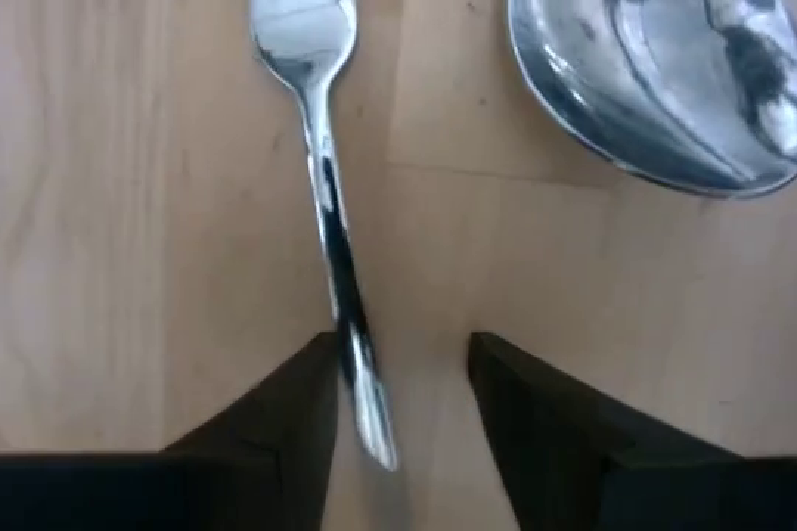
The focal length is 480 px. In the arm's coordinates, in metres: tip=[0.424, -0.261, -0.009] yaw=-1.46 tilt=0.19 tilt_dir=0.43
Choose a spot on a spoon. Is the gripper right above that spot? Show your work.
Spoon: at (673, 80)
Where the gripper would land: (402, 349)
Offset right in the image ≈ 0.038 m
Offset up in the image ≈ 0.053 m
Image right, in the arm's axes = (cos(yaw), sin(yaw)) = (cos(-1.46), sin(-1.46)) = (0.111, -0.994)
Image up, in the arm's axes = (-sin(yaw), cos(yaw)) = (0.994, 0.111)
Move = offset right * image right + offset up * image up = 0.038 * (0.111, -0.994) + 0.053 * (0.994, 0.111) = (0.057, -0.032) m
New position = tip + move = (0.424, -0.261) + (0.057, -0.032) = (0.481, -0.293) m
Length of the move = sqrt(0.057^2 + (-0.032)^2) = 0.065 m
Lined up (within 0.02 m)? 0.065 >= 0.02, so no
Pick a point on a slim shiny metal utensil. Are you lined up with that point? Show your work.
Slim shiny metal utensil: at (303, 28)
Where the gripper would land: (402, 349)
Offset right in the image ≈ -0.020 m
Offset up in the image ≈ 0.066 m
Image right, in the arm's axes = (cos(yaw), sin(yaw)) = (cos(-1.46), sin(-1.46)) = (0.111, -0.994)
Image up, in the arm's axes = (-sin(yaw), cos(yaw)) = (0.994, 0.111)
Move = offset right * image right + offset up * image up = -0.020 * (0.111, -0.994) + 0.066 * (0.994, 0.111) = (0.063, 0.027) m
New position = tip + move = (0.424, -0.261) + (0.063, 0.027) = (0.487, -0.234) m
Length of the move = sqrt(0.063^2 + 0.027^2) = 0.069 m
Lined up (within 0.02 m)? 0.069 >= 0.02, so no
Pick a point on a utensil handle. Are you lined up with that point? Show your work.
Utensil handle: at (359, 362)
Where the gripper would land: (402, 349)
Offset right in the image ≈ -0.010 m
Offset up in the image ≈ 0.001 m
Image right, in the arm's axes = (cos(yaw), sin(yaw)) = (cos(-1.46), sin(-1.46)) = (0.111, -0.994)
Image up, in the arm's axes = (-sin(yaw), cos(yaw)) = (0.994, 0.111)
Move = offset right * image right + offset up * image up = -0.010 * (0.111, -0.994) + 0.001 * (0.994, 0.111) = (0.000, 0.010) m
New position = tip + move = (0.424, -0.261) + (0.000, 0.010) = (0.424, -0.251) m
Length of the move = sqrt(0.000^2 + 0.010^2) = 0.010 m
Lined up (within 0.02 m)? 0.010 < 0.02, so yes
